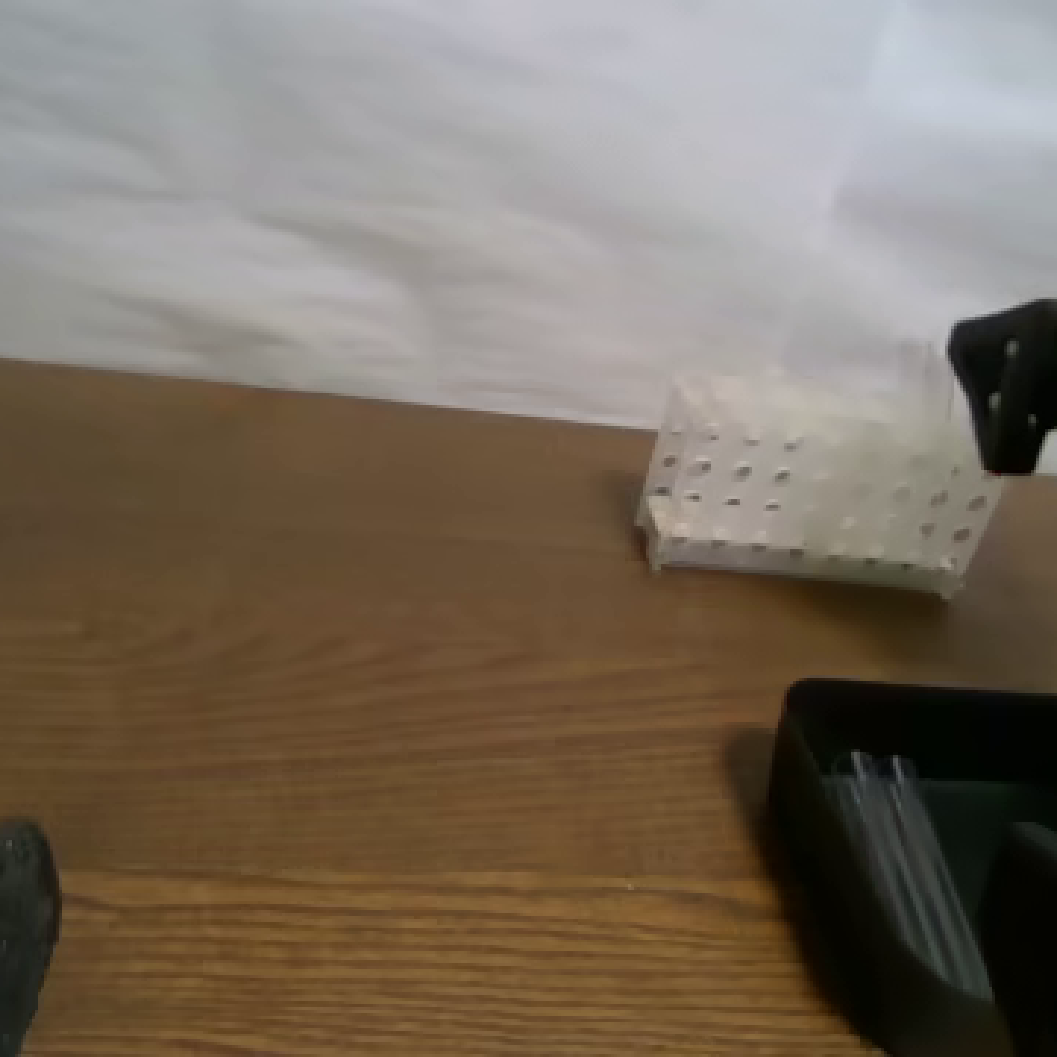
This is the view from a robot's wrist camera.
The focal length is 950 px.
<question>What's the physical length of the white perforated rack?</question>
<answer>0.185 meters</answer>
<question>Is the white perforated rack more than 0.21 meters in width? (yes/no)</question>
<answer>No</answer>
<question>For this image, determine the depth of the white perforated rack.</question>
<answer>0.491 meters</answer>
